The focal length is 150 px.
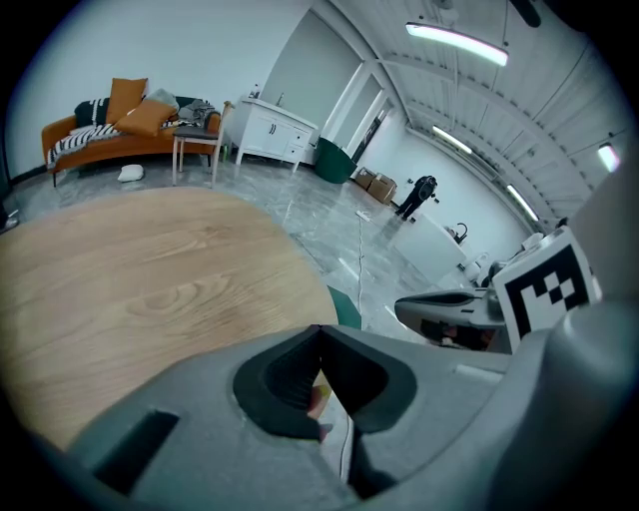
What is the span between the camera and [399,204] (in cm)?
485.7

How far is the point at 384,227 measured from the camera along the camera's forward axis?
2326mm

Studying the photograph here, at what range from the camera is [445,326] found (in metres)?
0.11

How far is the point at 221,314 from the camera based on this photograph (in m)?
0.15

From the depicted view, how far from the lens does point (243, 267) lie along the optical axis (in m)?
0.21

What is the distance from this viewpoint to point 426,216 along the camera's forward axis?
1.58m

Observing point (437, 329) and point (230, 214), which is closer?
point (437, 329)

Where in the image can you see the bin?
(348,310)

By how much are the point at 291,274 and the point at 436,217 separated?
5.64m

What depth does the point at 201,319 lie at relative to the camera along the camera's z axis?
137mm

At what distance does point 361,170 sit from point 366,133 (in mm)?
1044

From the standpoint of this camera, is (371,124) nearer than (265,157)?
No

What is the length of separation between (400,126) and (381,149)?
3.471ft

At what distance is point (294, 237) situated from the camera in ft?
3.49

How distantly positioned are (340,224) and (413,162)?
4.73 meters

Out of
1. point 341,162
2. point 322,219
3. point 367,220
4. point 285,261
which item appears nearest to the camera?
point 285,261

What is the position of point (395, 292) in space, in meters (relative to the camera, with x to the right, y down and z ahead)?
(0.635, 0.354, 1.155)

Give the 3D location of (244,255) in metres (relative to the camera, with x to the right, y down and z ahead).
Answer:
(-0.121, 0.009, 0.229)
